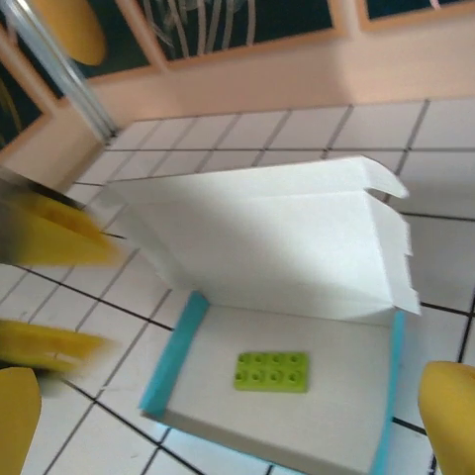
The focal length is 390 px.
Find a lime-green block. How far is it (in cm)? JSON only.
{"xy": [260, 371], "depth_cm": 33.8}
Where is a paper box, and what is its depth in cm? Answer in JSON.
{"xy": [291, 256], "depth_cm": 30.2}
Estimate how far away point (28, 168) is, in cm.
81.4
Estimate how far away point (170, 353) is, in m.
0.38
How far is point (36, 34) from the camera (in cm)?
76.6
